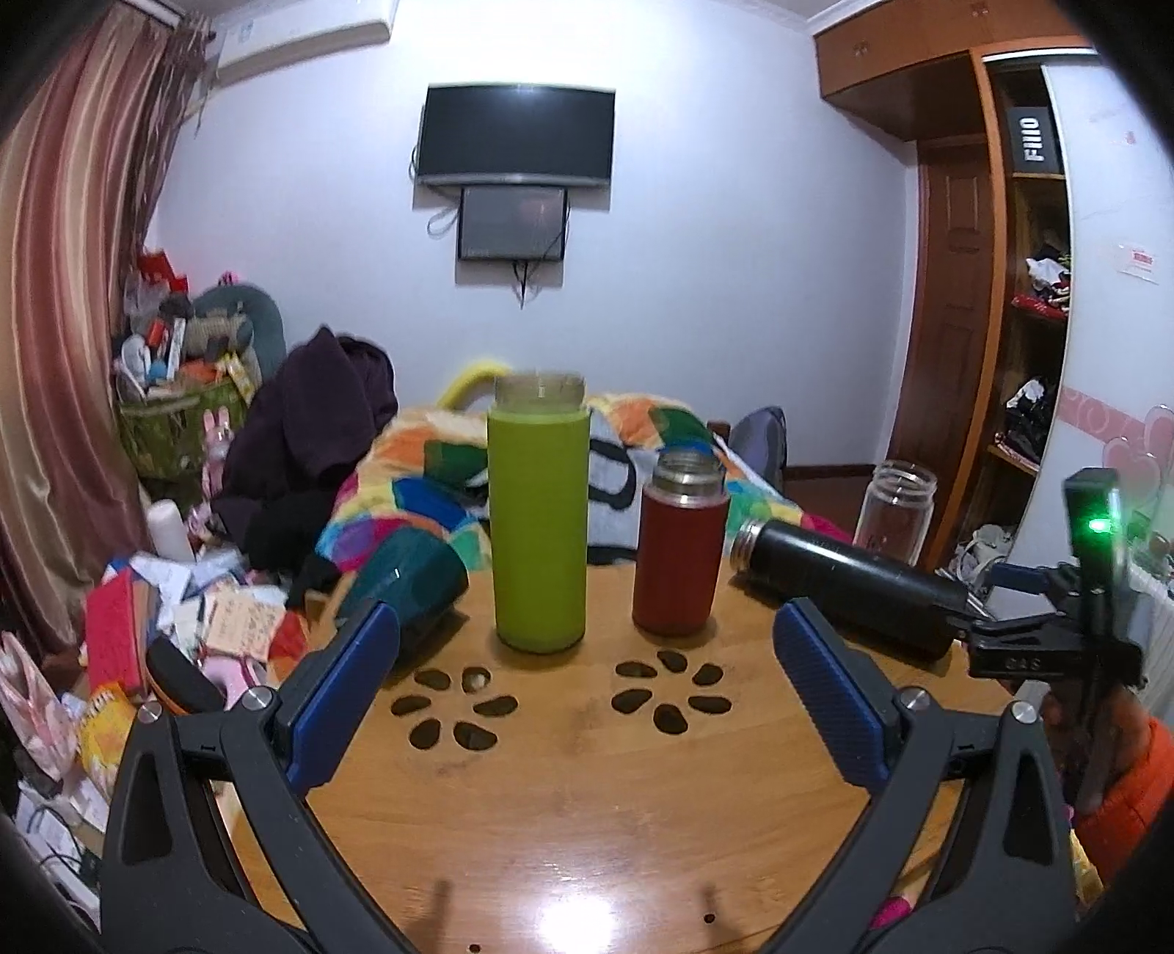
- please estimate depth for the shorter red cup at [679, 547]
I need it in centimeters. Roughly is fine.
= 28
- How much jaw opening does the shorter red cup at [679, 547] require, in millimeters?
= 57
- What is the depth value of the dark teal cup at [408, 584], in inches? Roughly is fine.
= 10
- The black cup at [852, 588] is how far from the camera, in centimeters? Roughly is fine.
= 29
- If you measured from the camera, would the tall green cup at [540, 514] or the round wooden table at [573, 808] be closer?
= round wooden table
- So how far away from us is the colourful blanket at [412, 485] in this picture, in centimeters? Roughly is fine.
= 72
